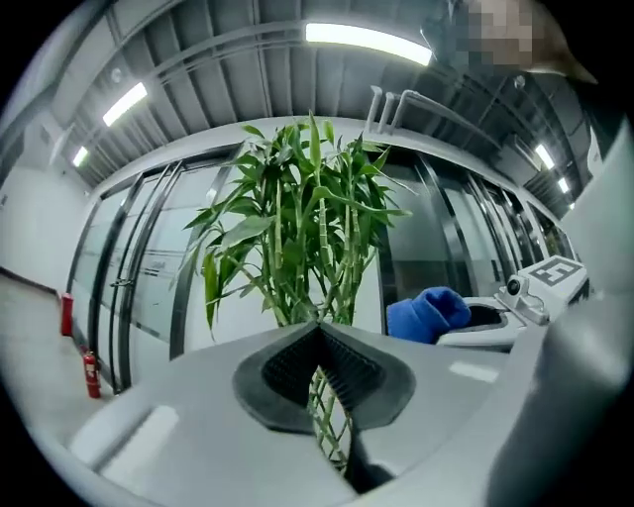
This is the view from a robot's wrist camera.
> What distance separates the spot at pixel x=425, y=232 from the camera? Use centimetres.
104.1 centimetres from the camera.
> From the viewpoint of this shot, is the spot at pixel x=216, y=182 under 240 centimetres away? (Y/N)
Y
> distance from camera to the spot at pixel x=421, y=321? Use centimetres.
The spot at pixel x=421, y=321 sits about 10.0 centimetres away.
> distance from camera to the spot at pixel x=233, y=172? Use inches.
Around 44.0 inches.
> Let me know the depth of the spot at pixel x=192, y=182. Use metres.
Roughly 1.173 metres.
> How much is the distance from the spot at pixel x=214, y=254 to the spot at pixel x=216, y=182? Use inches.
roughly 43.0 inches
